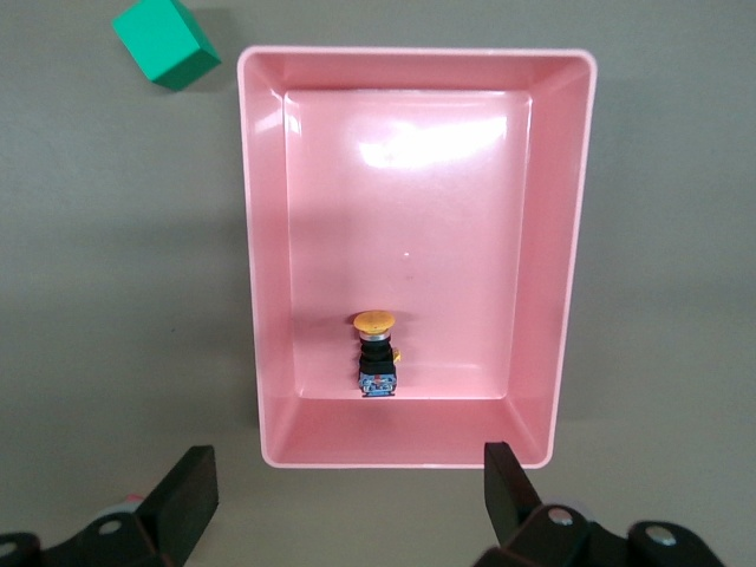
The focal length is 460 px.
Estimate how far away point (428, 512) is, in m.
0.51
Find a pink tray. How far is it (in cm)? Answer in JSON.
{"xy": [414, 176], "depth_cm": 41.8}
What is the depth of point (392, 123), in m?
0.41
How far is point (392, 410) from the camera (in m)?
0.46
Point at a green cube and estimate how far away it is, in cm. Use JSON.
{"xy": [161, 34], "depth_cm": 34.3}
